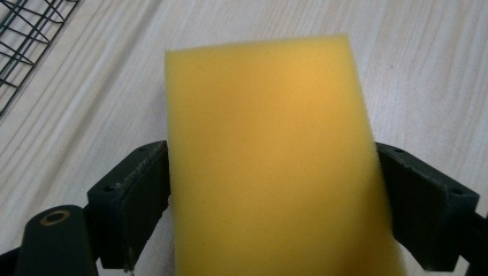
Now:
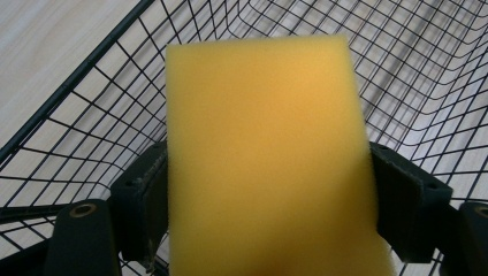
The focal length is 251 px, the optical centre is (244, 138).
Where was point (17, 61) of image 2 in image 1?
out of view
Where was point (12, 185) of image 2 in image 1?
out of view
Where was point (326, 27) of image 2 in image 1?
out of view
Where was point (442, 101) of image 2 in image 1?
out of view
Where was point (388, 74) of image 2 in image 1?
out of view
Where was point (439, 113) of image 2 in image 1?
out of view
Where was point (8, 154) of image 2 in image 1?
out of view
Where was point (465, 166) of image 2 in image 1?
out of view
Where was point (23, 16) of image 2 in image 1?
out of view
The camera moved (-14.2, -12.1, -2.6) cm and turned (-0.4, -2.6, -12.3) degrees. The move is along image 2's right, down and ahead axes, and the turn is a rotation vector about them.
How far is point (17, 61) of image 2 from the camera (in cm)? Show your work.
In image 1: out of view, so can't triangulate
Estimated depth ~ 17.2 cm
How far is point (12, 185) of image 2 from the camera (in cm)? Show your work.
In image 1: out of view, so can't triangulate
Estimated depth ~ 15.5 cm
